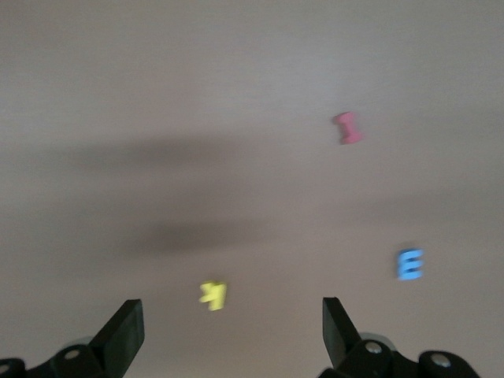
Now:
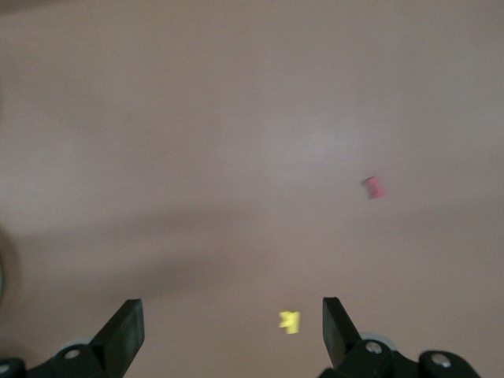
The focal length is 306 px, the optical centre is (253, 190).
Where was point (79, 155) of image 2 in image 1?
out of view
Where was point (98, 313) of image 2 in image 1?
out of view
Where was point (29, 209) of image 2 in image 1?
out of view
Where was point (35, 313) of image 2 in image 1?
out of view
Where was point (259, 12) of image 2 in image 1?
out of view
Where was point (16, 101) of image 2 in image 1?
out of view
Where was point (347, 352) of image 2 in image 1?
on the gripper
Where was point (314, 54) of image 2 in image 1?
out of view
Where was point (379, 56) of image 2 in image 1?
out of view
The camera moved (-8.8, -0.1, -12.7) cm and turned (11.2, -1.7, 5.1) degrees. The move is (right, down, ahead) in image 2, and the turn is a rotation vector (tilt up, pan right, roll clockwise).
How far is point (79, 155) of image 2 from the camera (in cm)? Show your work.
In image 1: out of view, so can't triangulate
Depth ≈ 44.3 cm
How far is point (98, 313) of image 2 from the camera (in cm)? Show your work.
In image 1: out of view, so can't triangulate
Depth ≈ 45.2 cm
